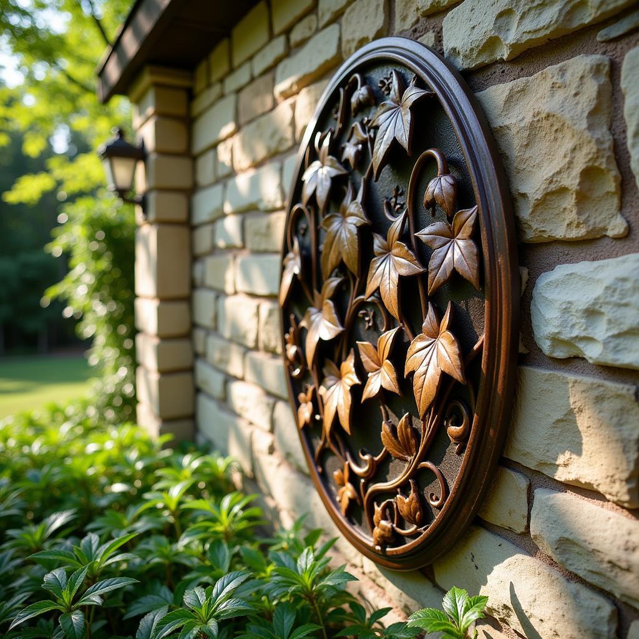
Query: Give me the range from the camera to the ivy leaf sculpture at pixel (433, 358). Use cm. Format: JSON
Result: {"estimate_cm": 120.2}
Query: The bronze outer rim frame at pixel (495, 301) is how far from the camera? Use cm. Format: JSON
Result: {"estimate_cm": 110.5}
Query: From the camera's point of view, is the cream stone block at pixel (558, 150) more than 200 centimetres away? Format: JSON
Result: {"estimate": false}
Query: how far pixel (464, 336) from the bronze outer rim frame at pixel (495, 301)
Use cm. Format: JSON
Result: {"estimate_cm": 9.5}
